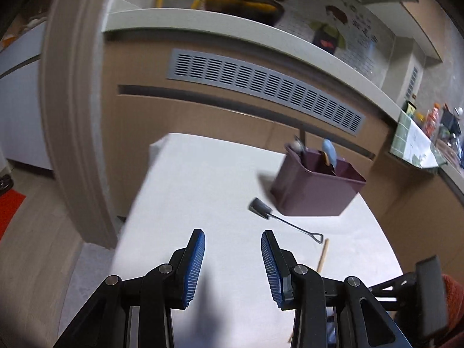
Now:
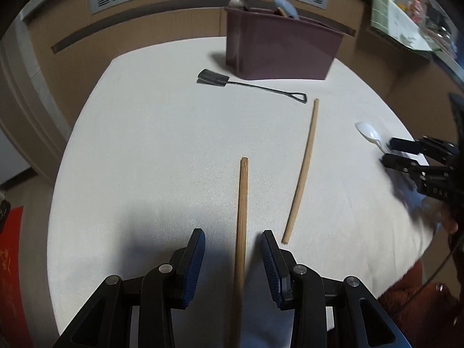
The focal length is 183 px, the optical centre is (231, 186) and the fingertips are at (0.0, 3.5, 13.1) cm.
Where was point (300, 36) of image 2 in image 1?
[334, 189]
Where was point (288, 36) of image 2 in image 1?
[326, 189]
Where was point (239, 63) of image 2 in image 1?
[283, 201]
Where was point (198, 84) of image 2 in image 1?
[249, 210]
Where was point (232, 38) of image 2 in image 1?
[284, 175]
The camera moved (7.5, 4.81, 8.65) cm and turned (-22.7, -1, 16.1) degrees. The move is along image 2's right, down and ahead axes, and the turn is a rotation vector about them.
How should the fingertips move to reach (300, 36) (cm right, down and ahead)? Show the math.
In image 1: (334, 189)
Lens distortion: too large to triangulate
Depth ~ 17.6 cm
Right of the camera ~ 9.4 cm
Down from the camera ~ -20.7 cm
Offset = (right, down, depth) - fingertips = (9.4, -20.7, 17.6) - (0.0, 3.5, 13.1) = (9.4, -24.2, 4.5) cm
Is that point where the fingertips would close? no
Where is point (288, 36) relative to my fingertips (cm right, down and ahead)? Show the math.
In image 1: (326, 189)
Lens distortion: too large to triangulate
Depth ~ 17.4 cm
Right of the camera ~ 7.6 cm
Down from the camera ~ -20.0 cm
Offset = (right, down, depth) - fingertips = (7.6, -20.0, 17.4) - (0.0, 3.5, 13.1) = (7.6, -23.5, 4.3) cm
Is that point where the fingertips would close? no
